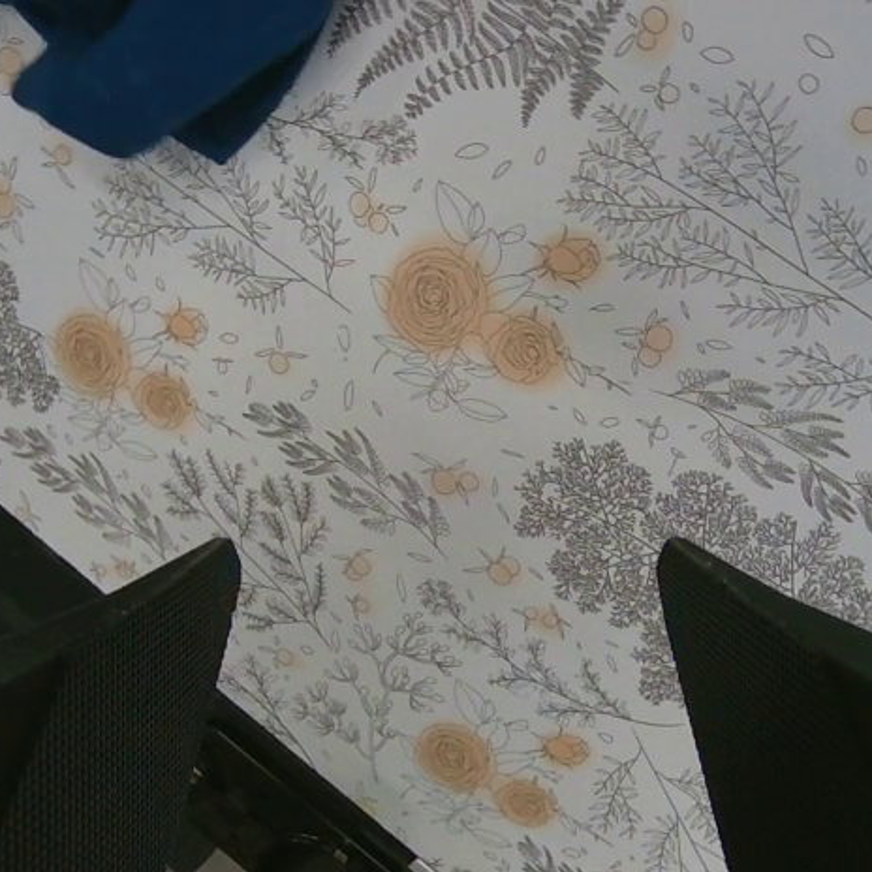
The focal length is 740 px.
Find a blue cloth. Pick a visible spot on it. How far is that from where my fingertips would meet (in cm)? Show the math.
Where the fingertips would meet: pixel (446, 554), depth ≈ 14.9 cm
Blue cloth: pixel (128, 74), depth ≈ 24.2 cm
Forward = object depth - fingertip depth = 24.2 - 14.9 = 9.3 cm
Right of the fingertips ≈ -10.6 cm
Down from the fingertips ≈ -14.6 cm
Straight-line distance = √(forward² + right² + down²) = √(9.3² + (-10.6)² + (-14.6)²) = 20.3 cm
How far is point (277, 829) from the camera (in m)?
0.398
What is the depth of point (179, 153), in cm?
30.8
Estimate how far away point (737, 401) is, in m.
0.281
